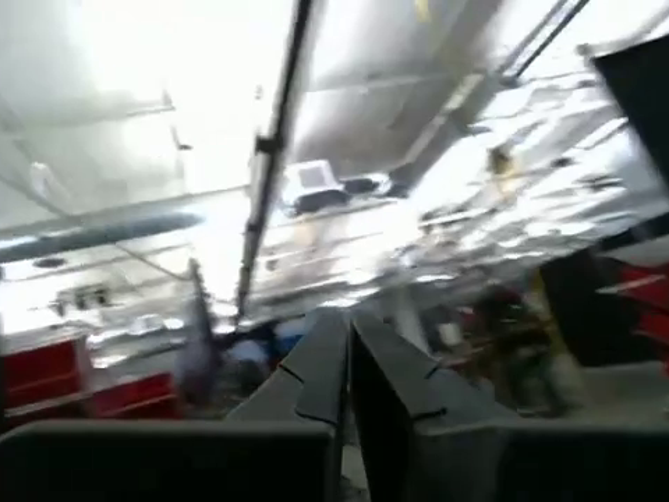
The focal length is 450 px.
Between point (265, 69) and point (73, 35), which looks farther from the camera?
point (265, 69)

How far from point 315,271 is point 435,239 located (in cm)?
139.3

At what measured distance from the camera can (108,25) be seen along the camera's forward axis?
204.3 cm

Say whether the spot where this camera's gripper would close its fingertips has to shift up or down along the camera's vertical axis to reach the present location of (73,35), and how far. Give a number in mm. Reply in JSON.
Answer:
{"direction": "up", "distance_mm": 1043}

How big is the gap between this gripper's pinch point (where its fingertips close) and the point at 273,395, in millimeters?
46

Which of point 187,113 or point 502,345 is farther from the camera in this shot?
point 502,345

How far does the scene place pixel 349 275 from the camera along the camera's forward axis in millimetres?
5108

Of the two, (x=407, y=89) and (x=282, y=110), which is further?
(x=407, y=89)

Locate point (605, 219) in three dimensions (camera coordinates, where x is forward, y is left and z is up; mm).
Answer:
(5026, -2890, 335)

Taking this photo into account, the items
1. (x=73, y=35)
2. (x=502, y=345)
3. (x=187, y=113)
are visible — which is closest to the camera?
(x=73, y=35)

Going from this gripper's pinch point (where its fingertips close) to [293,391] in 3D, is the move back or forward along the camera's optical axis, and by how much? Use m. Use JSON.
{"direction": "back", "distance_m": 0.044}

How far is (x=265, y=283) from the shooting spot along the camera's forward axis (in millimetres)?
4938

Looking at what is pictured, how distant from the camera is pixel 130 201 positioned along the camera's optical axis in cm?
329.6

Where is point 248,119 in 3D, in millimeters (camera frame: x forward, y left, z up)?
(2868, 554, 847)

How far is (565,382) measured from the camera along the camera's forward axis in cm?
487.4

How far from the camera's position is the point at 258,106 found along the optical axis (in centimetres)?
279.4

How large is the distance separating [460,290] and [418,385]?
5253 mm

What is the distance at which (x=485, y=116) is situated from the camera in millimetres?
3606

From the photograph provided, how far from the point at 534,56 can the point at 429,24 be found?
891 mm

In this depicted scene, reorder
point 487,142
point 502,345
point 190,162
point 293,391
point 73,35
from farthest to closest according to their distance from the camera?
point 502,345 > point 487,142 > point 190,162 > point 73,35 > point 293,391

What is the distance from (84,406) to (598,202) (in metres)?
5.083

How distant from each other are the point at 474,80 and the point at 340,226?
70.56 inches

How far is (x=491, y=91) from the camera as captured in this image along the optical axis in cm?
336.0

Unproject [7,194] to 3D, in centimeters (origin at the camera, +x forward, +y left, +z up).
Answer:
(280.7, 216.7, 37.5)

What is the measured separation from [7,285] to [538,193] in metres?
4.997

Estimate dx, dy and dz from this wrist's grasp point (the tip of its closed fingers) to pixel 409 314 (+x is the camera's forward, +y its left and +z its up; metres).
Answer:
(4.957, -0.813, -0.683)

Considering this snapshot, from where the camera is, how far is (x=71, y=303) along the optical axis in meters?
4.101
